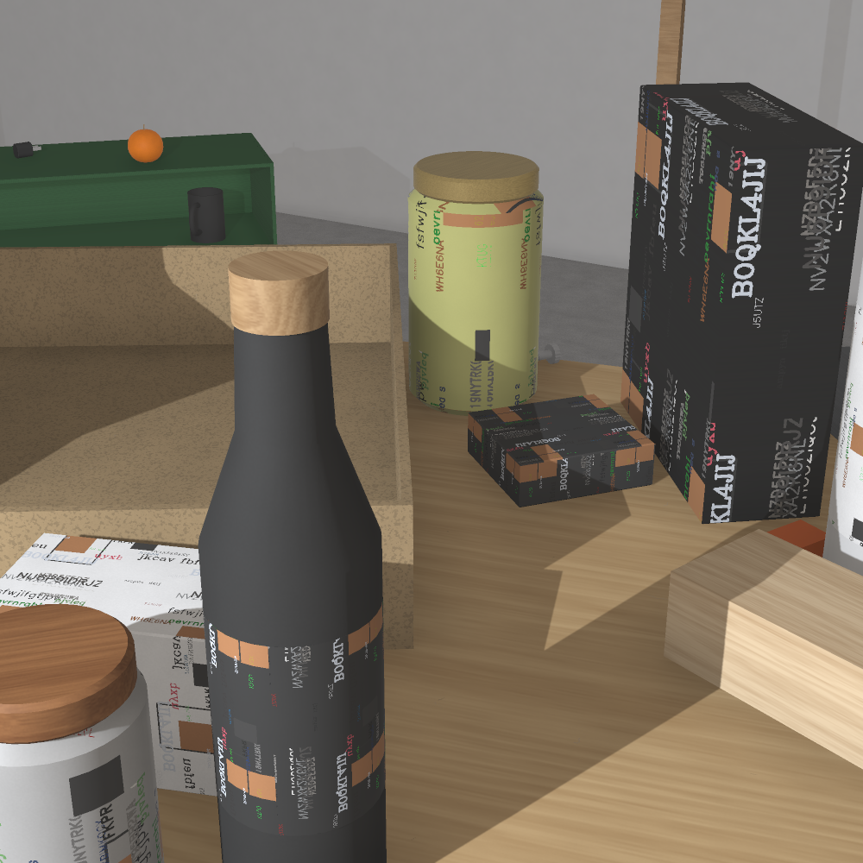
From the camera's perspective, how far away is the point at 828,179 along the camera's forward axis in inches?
27.06

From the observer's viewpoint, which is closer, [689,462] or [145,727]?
[145,727]

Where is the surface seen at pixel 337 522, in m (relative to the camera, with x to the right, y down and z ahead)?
(-0.029, 0.028, 0.436)

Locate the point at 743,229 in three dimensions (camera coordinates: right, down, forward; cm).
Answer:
(15.5, -10.0, 69.2)

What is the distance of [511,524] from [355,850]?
0.300 meters

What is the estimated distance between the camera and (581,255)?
428.4 cm

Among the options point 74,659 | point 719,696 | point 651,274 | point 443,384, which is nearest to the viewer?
point 74,659

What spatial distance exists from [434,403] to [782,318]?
25.4 centimetres

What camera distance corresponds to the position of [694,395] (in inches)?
29.88

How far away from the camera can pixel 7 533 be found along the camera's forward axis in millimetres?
614

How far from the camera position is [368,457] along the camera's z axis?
2.719ft

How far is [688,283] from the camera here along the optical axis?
0.759 m

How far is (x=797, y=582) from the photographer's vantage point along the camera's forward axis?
615 millimetres

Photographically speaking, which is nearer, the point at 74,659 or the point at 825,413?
the point at 74,659

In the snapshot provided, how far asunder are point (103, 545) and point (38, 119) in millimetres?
4947

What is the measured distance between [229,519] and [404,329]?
130.65 inches

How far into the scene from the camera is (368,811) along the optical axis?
0.483 metres
